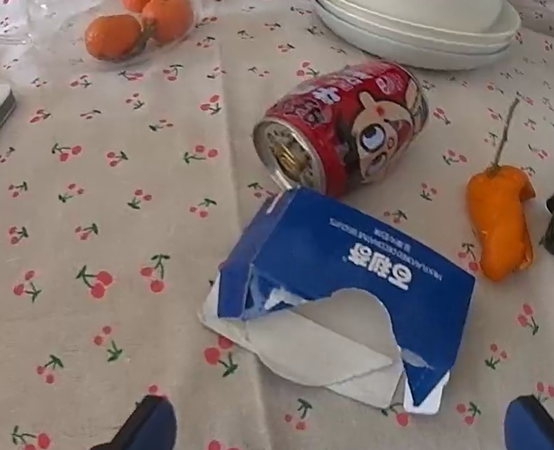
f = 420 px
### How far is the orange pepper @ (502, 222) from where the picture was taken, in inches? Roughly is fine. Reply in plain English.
It's about 7 inches away.

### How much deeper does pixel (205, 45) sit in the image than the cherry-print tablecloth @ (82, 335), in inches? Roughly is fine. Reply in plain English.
That's about 5 inches.

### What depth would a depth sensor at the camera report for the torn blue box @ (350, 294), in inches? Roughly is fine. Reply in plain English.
6 inches, roughly.

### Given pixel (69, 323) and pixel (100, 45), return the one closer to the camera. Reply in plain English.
pixel (69, 323)

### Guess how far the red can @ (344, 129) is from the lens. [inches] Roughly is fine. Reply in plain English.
About 7 inches from the camera.

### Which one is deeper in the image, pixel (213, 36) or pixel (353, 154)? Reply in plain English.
I'd go with pixel (213, 36).

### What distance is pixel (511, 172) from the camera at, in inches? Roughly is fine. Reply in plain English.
Close to 8 inches.

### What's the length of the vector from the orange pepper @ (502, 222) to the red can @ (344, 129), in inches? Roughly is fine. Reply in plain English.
I'd say 4 inches.

